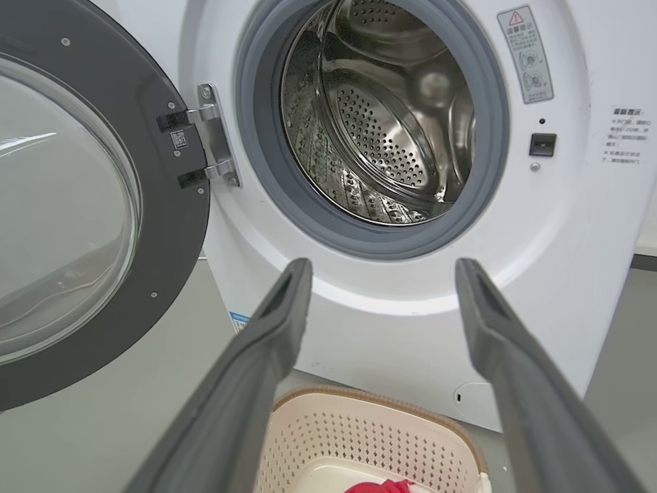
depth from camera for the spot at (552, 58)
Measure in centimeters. 29.3 cm
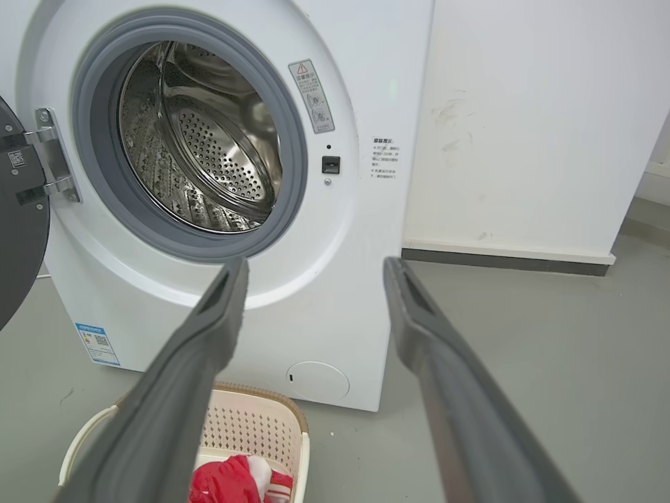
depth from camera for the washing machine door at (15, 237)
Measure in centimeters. 43.7 cm
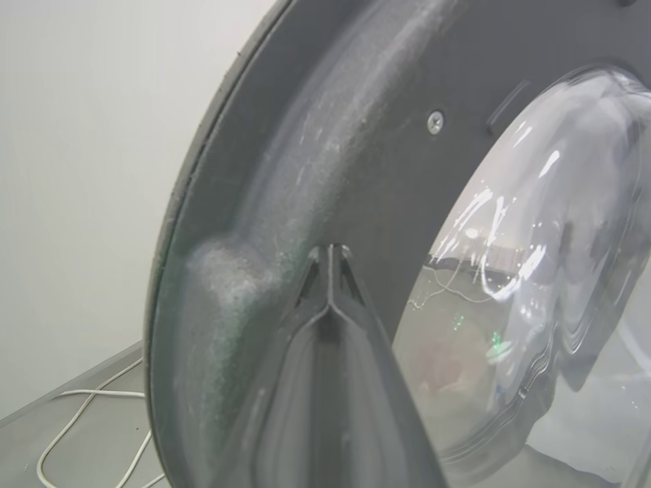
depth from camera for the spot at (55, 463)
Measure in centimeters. 65.4 cm
